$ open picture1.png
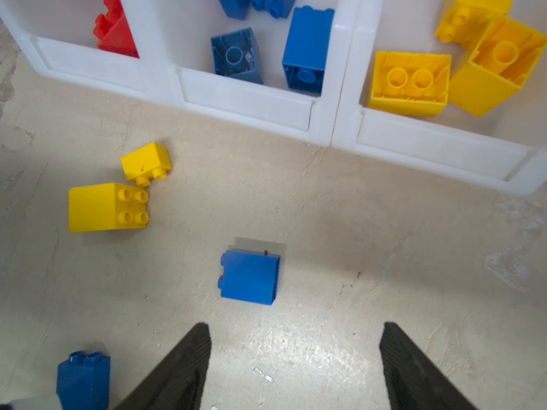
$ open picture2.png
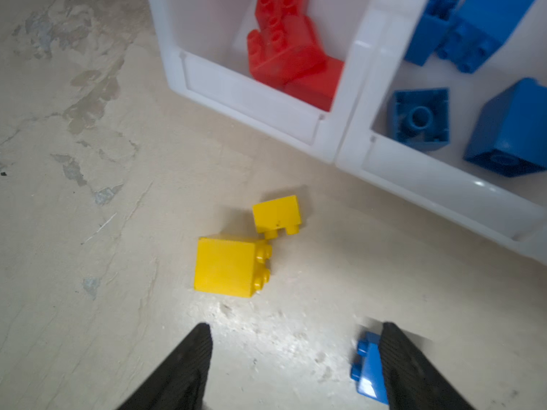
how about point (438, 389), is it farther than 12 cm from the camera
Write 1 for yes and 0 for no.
0
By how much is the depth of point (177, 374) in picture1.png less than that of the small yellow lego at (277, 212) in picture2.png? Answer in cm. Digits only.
9.3
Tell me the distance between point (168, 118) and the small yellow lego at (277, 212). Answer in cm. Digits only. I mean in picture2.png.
11.8
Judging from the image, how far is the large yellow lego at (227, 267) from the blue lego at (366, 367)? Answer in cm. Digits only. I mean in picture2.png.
10.6
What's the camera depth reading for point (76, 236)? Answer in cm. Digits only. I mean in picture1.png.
23.3
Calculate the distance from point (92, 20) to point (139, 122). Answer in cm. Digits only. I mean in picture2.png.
9.8
